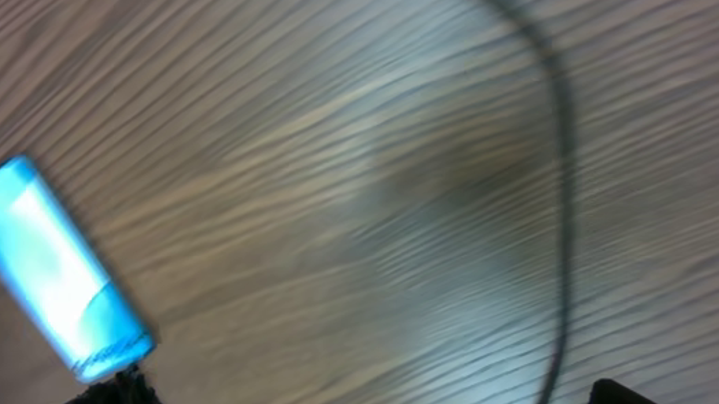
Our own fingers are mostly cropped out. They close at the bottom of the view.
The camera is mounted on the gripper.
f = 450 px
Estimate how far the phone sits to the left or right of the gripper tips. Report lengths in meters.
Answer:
left 0.248 metres
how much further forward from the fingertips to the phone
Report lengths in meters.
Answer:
0.205 metres
